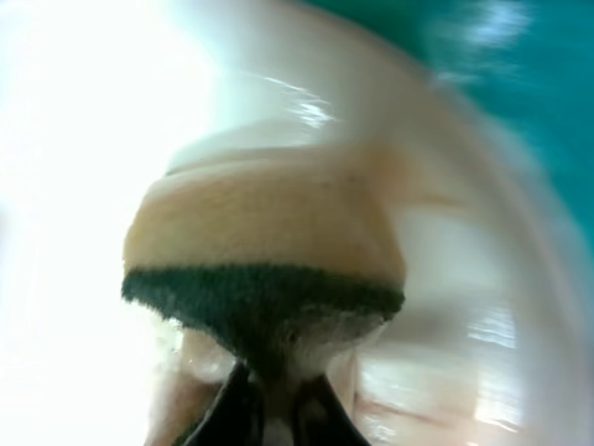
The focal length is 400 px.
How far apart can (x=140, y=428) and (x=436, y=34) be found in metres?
0.136

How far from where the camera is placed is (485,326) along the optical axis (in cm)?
10.4

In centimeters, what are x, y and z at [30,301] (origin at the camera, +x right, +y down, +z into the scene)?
(-7.9, 2.3, 11.5)

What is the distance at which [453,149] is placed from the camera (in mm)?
93

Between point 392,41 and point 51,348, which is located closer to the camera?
point 392,41

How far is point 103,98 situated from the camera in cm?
9.6

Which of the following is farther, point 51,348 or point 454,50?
point 51,348

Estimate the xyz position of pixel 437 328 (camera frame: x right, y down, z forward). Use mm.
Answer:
(36, 27, 104)

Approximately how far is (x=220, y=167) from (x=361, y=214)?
0.036 m

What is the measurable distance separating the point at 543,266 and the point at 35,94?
0.131 metres

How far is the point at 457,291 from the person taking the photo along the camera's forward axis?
10.2 centimetres

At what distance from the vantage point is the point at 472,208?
0.098 meters

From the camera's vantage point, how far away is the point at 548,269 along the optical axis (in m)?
0.099

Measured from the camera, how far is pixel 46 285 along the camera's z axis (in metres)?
0.113

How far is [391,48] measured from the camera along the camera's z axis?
88mm

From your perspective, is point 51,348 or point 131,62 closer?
point 131,62

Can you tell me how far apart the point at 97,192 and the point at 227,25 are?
5.5 centimetres

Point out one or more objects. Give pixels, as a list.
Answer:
- sponge [260, 268]
